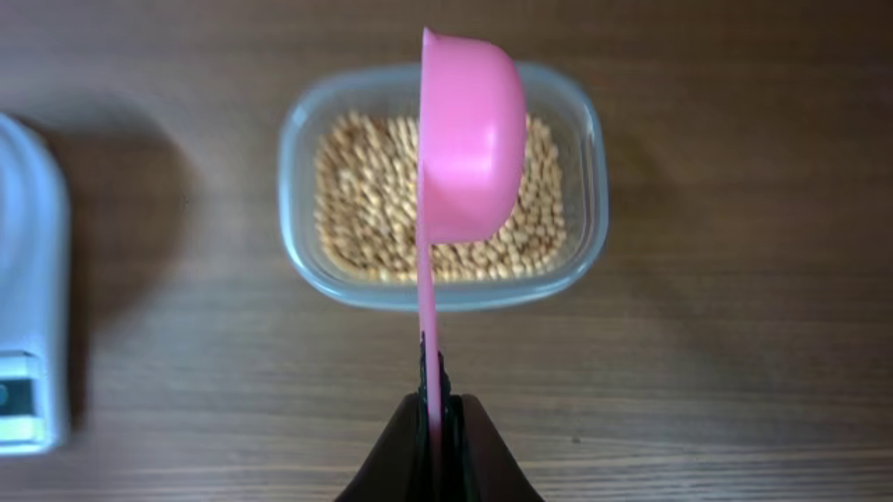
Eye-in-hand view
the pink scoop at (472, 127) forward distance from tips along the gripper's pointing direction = 4.3 centimetres
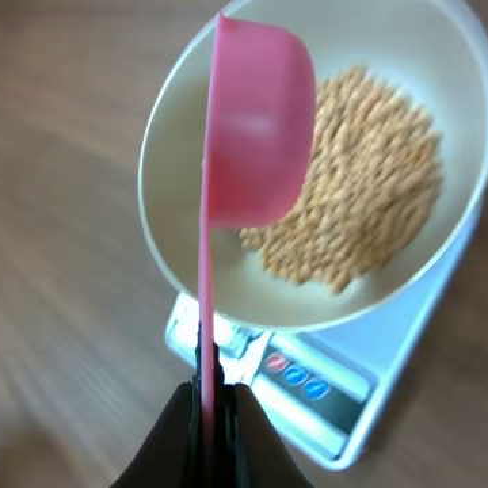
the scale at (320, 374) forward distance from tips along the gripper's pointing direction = 12.7 centimetres
